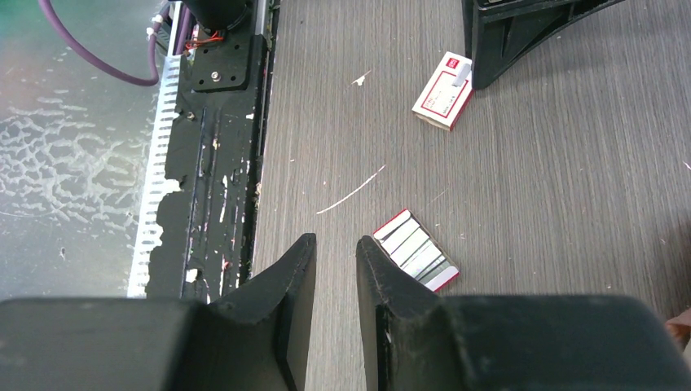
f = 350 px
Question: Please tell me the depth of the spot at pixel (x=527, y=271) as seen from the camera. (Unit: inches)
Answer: 11.3 inches.

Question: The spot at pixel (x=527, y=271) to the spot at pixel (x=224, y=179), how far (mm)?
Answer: 300 millimeters

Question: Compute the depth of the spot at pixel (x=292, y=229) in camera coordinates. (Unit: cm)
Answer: Somewhere near 34.2 centimeters.

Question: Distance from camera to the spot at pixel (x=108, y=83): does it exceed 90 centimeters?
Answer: No.

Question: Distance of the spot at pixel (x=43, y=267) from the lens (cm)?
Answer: About 39.8 centimeters from the camera.

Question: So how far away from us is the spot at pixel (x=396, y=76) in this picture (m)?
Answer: Its depth is about 0.354 meters.

